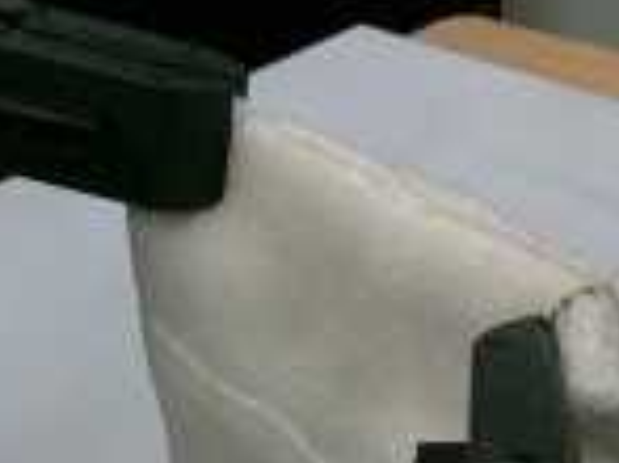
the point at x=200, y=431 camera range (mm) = 181
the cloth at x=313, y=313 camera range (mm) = 160
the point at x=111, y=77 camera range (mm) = 161
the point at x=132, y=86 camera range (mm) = 161
